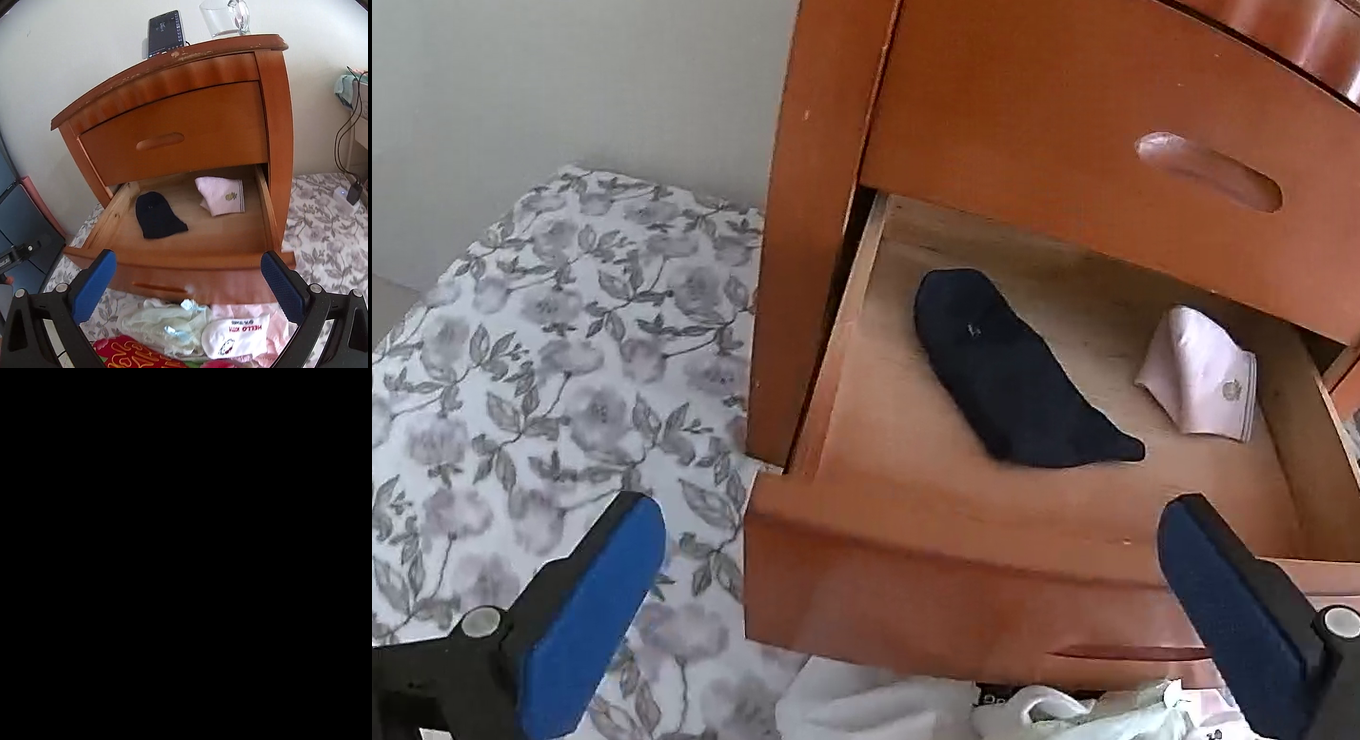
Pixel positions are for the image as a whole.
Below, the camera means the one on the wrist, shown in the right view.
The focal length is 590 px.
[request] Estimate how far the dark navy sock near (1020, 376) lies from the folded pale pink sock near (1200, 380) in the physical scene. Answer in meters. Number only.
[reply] 0.133
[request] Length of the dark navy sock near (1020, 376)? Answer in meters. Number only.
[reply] 0.151
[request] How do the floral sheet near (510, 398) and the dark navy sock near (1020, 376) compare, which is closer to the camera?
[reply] dark navy sock
